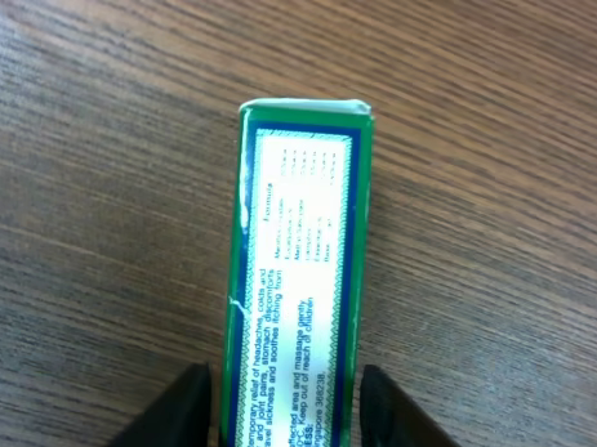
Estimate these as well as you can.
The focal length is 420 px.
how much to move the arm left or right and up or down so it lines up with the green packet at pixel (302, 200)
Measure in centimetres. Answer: 0 cm right, then 4 cm up
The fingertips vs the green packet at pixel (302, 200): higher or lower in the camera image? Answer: lower
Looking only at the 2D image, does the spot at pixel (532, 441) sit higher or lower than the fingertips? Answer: lower
